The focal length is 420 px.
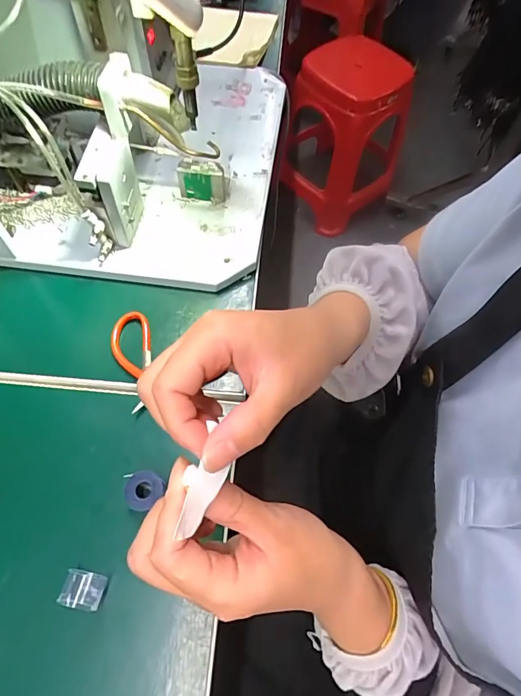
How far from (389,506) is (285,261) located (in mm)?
1180

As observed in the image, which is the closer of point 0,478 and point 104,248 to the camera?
point 0,478

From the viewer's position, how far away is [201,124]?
0.524 meters

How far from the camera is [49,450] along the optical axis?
35.8cm

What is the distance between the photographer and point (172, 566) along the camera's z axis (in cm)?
18.2

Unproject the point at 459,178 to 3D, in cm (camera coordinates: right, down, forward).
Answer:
(69.5, -59.0, 145.3)

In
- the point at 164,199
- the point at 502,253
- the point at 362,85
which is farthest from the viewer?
the point at 362,85

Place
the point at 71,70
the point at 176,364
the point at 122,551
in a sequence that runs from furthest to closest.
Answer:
the point at 71,70 > the point at 122,551 > the point at 176,364

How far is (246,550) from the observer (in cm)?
20.5

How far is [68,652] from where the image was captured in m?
0.296

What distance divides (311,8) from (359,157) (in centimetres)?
50.6

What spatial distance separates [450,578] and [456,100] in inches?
57.69

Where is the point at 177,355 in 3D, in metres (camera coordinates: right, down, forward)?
(-0.040, 0.004, 0.199)

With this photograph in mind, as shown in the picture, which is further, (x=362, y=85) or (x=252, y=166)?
(x=362, y=85)

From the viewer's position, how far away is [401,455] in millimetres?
306

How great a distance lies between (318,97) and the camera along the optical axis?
113.1cm

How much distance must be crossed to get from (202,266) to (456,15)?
2.395 metres

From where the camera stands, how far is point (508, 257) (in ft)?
0.803

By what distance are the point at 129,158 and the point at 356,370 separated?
0.983ft

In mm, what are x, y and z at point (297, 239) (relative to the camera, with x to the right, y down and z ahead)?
(126, -366, 1402)

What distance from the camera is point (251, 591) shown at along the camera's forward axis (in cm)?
19.0

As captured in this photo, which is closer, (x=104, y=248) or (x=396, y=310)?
(x=396, y=310)

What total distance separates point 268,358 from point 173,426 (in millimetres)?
55
